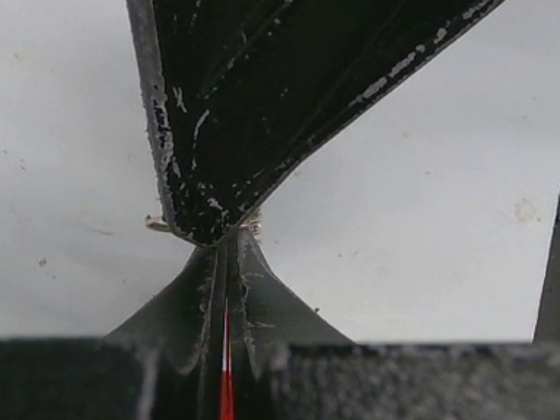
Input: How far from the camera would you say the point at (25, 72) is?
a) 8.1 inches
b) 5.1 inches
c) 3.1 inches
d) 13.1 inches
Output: d) 13.1 inches
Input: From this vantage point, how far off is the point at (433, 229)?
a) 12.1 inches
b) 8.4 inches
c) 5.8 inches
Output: a) 12.1 inches
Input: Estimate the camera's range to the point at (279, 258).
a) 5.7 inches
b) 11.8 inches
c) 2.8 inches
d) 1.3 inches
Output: b) 11.8 inches
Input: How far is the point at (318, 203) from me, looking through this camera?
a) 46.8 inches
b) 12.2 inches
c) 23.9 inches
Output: b) 12.2 inches
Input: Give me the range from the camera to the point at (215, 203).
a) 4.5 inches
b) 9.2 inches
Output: a) 4.5 inches
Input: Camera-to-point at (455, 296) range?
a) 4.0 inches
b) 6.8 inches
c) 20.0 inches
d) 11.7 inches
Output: d) 11.7 inches
